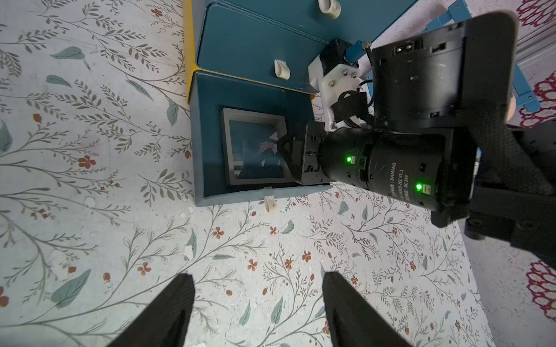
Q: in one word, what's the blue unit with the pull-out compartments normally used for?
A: storage
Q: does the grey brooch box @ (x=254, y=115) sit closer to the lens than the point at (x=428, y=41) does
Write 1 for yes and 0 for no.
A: 0
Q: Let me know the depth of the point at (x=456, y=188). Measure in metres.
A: 0.145
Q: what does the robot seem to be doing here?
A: a robot arm seems to be reaching into an open drawer to put in or take out a flat grey-framed item.
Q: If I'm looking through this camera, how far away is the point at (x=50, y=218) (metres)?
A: 0.173
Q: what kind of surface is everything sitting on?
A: it's all on a pale surface printed with leafy branches and small reddish flowers.
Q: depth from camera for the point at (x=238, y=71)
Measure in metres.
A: 0.230
